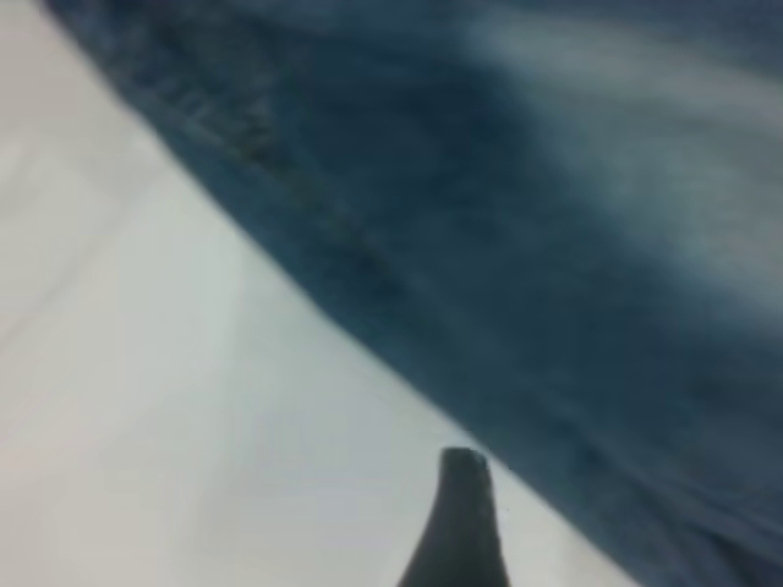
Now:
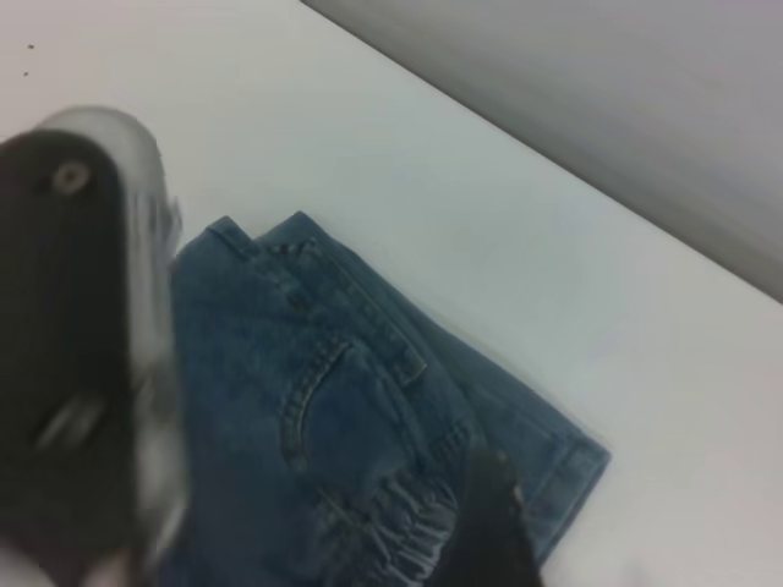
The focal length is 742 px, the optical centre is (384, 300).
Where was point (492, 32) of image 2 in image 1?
out of view
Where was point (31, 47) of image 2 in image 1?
out of view
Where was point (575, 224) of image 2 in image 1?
out of view
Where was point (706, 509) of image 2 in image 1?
out of view
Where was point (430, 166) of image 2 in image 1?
out of view
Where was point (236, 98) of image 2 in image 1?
out of view
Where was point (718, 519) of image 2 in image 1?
out of view
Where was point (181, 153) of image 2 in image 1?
out of view
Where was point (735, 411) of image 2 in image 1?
out of view
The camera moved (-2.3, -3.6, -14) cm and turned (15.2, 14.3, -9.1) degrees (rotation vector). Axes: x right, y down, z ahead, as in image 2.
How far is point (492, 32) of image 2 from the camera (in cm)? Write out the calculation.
In image 1: out of view, so can't triangulate
Depth by eye ≈ 49.4 cm
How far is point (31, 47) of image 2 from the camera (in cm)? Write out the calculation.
In image 1: out of view, so can't triangulate
Depth by eye ≈ 55.2 cm
